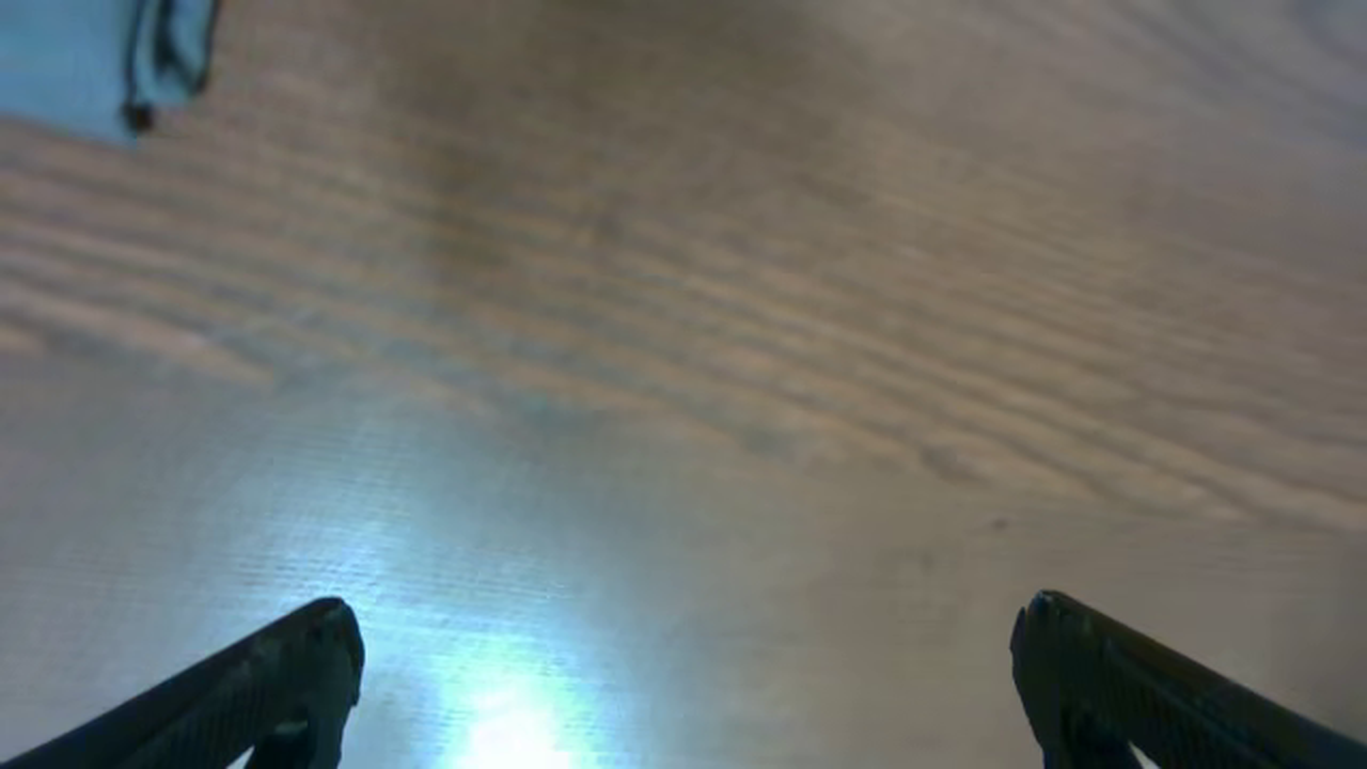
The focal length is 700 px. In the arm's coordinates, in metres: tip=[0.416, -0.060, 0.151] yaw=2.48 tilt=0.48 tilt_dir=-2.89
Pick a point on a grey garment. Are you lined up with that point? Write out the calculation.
Grey garment: at (101, 56)
Spot straight below the gripper: (548, 444)
Offset right in the picture ≈ -0.122 m
Offset up in the picture ≈ 0.114 m
Picture right, in the arm's axes = (cos(yaw), sin(yaw)) = (cos(2.48), sin(2.48)) = (-0.789, 0.614)
Picture up, in the arm's axes = (-sin(yaw), cos(yaw)) = (-0.614, -0.789)
Move = offset right * picture right + offset up * picture up = -0.122 * (-0.789, 0.614) + 0.114 * (-0.614, -0.789) = (0.026, -0.165) m
New position = tip + move = (0.416, -0.060) + (0.026, -0.165) = (0.442, -0.225) m
Length of the move = sqrt(0.026^2 + (-0.165)^2) = 0.167 m
Lined up (within 0.02 m)? 0.167 >= 0.02, so no
